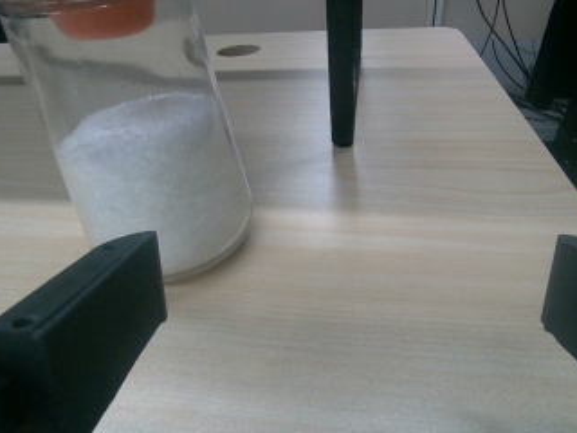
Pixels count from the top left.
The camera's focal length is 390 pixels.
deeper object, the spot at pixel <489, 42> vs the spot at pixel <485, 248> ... The spot at pixel <489, 42>
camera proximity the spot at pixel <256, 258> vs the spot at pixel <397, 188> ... The spot at pixel <256, 258>
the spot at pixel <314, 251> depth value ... 0.136 metres
